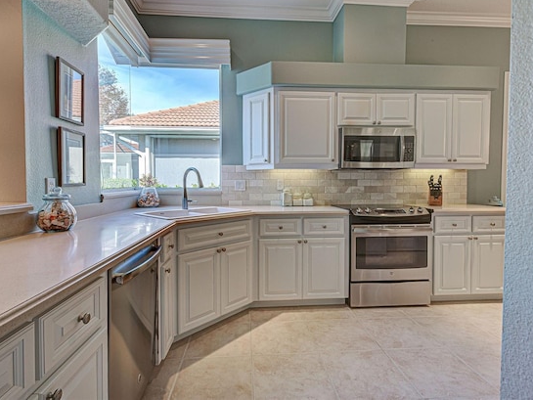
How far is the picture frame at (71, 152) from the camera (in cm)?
214.8
